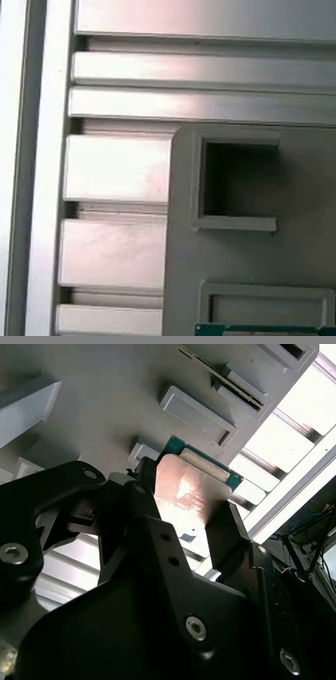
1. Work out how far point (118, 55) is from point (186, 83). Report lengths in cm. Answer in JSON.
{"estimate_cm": 3.6}
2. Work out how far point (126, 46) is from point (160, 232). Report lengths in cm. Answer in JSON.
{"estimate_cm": 9.1}
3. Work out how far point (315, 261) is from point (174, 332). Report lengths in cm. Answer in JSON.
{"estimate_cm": 7.0}
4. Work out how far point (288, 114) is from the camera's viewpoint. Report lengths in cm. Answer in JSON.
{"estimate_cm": 24.6}
